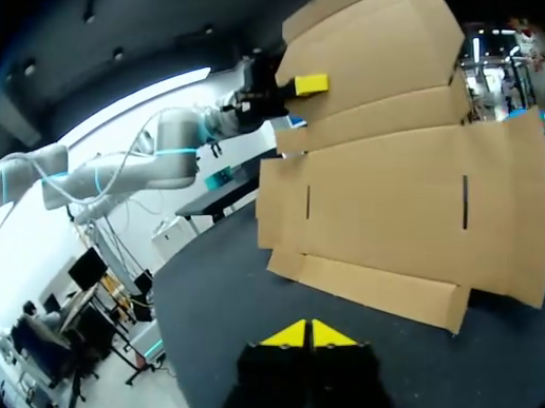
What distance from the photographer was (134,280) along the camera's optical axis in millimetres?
1619

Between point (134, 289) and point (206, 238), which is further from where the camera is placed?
point (134, 289)

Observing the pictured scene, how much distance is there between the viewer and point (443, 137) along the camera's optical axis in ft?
0.470

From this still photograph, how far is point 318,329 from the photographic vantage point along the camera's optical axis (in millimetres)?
92

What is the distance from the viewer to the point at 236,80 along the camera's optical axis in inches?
135.93

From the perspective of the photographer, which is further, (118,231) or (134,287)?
(118,231)

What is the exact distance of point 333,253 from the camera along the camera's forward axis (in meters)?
0.249

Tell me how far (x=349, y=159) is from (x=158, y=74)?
3.271 meters

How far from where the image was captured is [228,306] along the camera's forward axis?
0.965ft

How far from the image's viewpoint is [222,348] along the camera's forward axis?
0.218 meters

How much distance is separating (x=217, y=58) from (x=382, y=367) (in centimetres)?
402.4

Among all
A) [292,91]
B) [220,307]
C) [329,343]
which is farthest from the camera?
[220,307]

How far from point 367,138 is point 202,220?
2.689 metres

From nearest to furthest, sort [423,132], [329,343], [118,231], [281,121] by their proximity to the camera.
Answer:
1. [329,343]
2. [423,132]
3. [118,231]
4. [281,121]

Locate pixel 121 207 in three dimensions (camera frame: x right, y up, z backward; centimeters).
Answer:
(-201.4, 4.4, -245.6)

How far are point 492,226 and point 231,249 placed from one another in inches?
18.72

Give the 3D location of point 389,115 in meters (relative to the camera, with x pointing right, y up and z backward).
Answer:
(0.113, 0.095, -0.190)

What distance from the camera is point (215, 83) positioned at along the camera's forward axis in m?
3.285

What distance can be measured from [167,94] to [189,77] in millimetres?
418

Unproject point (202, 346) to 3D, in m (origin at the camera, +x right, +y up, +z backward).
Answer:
(-0.099, -0.178, -0.234)

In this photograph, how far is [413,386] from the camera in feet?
0.297

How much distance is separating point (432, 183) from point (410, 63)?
0.122 meters

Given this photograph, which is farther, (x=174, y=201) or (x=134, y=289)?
(x=174, y=201)
